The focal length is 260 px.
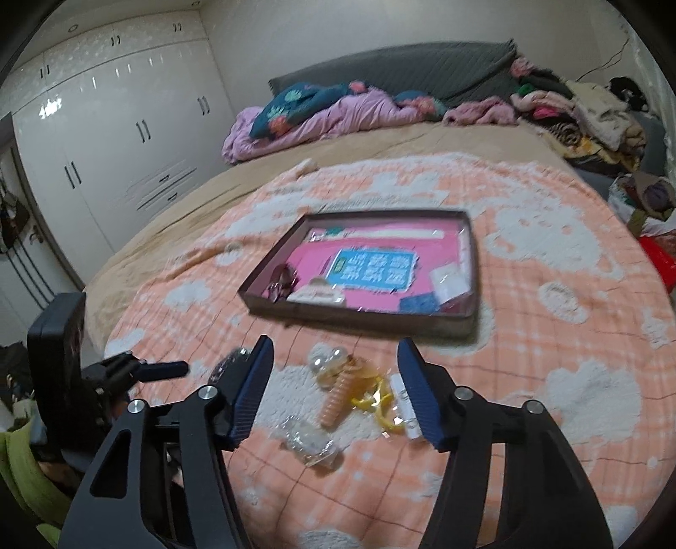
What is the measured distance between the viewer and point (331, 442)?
7.72 inches

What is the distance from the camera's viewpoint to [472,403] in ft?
0.226

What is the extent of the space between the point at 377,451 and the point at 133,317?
555mm

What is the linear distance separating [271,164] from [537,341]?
1.337 m

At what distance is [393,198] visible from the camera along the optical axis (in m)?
0.536

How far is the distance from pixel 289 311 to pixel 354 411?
5.93 inches

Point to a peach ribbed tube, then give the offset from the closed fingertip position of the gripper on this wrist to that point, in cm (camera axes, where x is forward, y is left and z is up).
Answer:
[339, 397], offset (9.6, -0.2, -7.6)

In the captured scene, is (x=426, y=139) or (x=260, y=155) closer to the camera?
(x=426, y=139)

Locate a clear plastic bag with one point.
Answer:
[311, 444]

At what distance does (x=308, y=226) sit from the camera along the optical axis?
0.507 m

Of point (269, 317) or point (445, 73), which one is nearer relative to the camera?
point (269, 317)

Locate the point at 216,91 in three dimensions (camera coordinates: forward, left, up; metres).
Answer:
(2.151, 1.361, 2.111)

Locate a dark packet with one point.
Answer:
(230,362)

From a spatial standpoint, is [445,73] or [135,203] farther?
[135,203]

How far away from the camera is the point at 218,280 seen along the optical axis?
1.520 feet

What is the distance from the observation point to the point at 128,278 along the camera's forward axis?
643 millimetres

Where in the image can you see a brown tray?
(359, 314)

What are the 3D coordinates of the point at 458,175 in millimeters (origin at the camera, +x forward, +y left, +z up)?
(582, -318, 266)

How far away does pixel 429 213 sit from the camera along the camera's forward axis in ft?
1.329

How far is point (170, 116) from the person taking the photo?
1.785 meters

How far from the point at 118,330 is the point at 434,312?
24.84 inches
